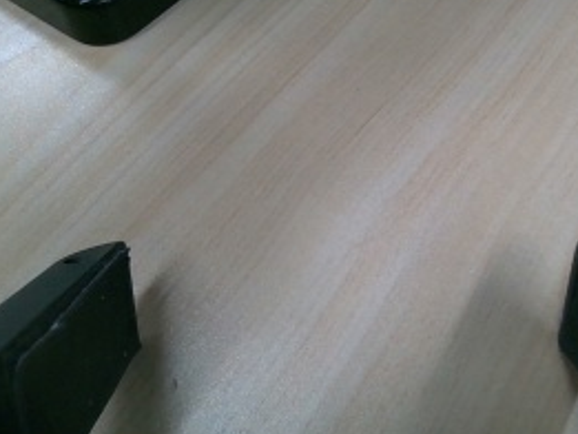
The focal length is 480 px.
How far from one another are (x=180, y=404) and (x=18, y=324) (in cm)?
4.0

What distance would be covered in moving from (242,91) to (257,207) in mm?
37

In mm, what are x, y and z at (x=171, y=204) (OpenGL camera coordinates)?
(-28, 3, -115)

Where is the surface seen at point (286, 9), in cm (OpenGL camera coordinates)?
(-0.1, 6.3, -14.9)

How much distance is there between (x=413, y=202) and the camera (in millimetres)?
115

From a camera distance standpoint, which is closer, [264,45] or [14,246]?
[14,246]

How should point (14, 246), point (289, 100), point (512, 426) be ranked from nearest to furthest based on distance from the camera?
point (512, 426) < point (14, 246) < point (289, 100)

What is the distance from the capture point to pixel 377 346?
0.098 metres

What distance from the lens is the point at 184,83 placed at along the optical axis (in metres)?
0.135

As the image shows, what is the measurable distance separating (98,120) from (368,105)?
72 mm

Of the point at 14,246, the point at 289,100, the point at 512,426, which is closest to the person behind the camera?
the point at 512,426

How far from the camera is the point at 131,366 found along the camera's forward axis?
0.097 m

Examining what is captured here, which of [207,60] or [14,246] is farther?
[207,60]

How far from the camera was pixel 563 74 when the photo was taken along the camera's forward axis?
13.5cm

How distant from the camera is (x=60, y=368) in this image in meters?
0.067

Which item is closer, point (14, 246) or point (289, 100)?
point (14, 246)

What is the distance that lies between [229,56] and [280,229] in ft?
0.189

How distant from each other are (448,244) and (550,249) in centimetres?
2.4

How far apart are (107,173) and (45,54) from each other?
0.048 metres

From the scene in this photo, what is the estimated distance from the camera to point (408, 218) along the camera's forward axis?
0.113 meters

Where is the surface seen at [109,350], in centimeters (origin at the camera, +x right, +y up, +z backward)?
(-3.0, -2.2, -8.0)

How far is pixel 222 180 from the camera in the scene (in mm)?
119

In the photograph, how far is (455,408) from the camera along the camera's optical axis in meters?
0.092
